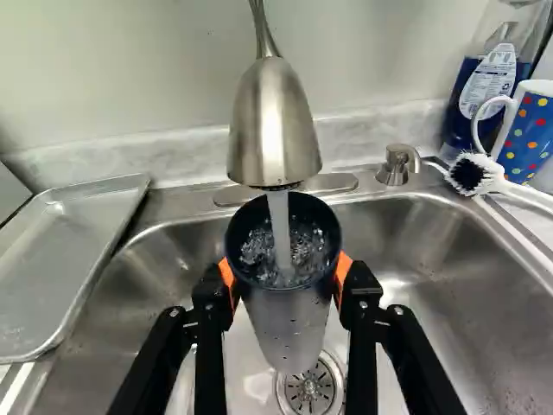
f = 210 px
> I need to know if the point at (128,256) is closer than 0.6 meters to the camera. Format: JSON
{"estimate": true}
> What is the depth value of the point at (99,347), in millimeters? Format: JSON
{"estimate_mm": 248}
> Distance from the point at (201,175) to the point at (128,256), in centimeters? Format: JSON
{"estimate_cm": 19}
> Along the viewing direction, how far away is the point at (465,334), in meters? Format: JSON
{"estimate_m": 0.33}
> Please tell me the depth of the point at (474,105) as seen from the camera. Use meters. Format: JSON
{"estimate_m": 0.33}
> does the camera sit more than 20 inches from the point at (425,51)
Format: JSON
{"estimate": false}
